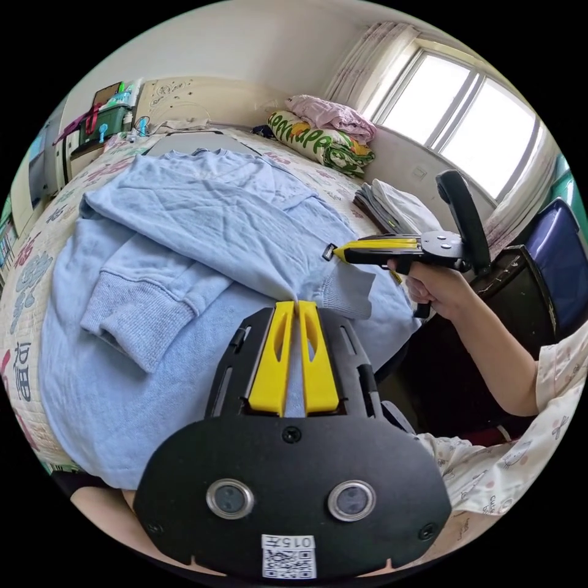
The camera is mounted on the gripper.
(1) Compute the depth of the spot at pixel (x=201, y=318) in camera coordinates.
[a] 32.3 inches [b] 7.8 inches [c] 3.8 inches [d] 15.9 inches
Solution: b
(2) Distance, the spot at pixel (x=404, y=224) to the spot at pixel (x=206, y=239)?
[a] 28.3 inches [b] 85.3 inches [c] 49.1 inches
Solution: a
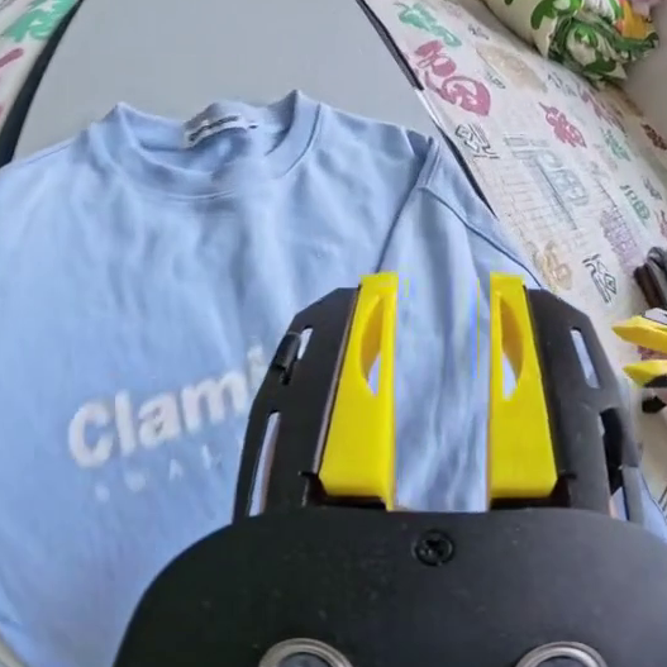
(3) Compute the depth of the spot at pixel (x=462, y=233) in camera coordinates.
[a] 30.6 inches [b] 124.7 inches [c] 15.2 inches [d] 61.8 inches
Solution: c
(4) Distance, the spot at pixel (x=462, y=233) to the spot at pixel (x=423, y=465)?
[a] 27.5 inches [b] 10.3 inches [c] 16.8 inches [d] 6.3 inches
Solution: b
